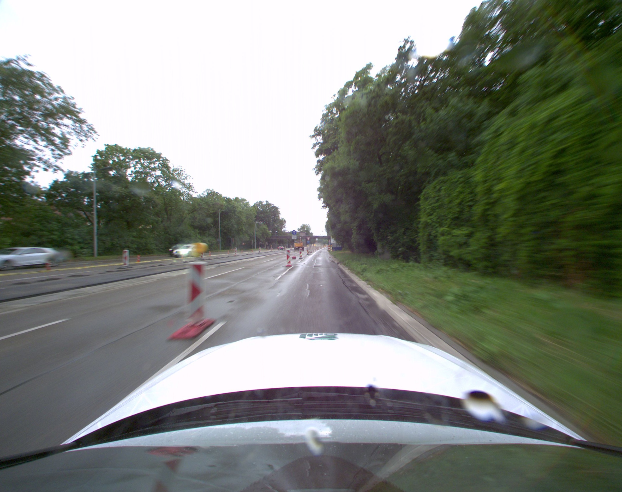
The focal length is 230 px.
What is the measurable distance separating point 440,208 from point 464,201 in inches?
42.6

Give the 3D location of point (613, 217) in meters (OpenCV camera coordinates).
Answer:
(5.07, -0.46, 3.95)

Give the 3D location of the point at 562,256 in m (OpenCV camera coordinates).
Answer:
(5.05, 0.23, 4.75)

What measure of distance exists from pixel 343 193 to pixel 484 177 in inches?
420

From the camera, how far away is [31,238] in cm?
2107

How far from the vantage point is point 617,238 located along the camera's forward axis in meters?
3.81

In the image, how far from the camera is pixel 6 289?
822cm

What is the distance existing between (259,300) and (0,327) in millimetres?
4957

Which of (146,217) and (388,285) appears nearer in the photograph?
(388,285)

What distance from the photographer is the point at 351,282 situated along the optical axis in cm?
959

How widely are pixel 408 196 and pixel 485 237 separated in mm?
9144

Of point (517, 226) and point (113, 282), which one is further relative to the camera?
point (113, 282)

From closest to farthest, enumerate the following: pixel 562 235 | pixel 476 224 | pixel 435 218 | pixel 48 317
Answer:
pixel 562 235 → pixel 48 317 → pixel 476 224 → pixel 435 218

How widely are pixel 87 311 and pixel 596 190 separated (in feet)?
34.9

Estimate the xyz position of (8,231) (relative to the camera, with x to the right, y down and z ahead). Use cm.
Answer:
(-2540, -105, 1926)

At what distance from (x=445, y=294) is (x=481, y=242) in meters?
3.45

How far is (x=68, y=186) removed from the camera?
2599 centimetres

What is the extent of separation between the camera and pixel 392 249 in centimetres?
1581

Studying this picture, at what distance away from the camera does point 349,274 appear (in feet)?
38.2

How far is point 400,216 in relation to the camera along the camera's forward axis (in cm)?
1596

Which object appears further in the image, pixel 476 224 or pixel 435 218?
pixel 435 218

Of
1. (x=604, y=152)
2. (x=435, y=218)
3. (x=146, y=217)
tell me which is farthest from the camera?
(x=146, y=217)

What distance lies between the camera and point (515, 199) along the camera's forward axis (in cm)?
553
